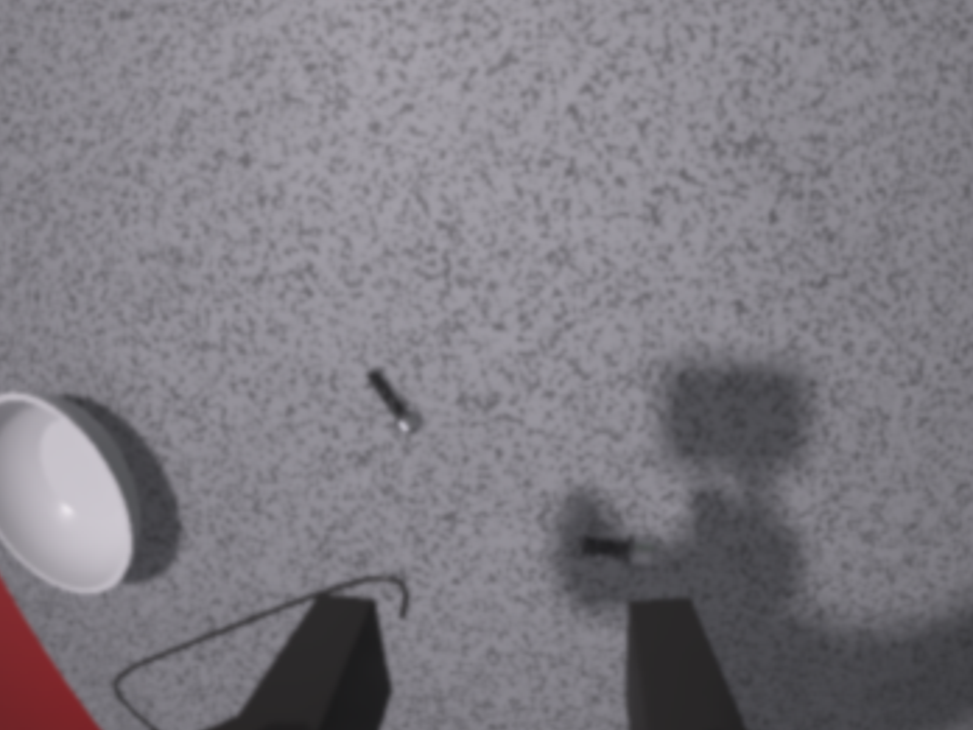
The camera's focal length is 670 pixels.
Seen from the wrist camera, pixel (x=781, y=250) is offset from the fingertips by 102 mm to the right.
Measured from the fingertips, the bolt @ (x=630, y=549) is 203 mm away.
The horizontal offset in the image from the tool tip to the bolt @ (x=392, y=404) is 61 mm to the left.
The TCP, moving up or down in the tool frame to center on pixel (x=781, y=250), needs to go 45 mm up.
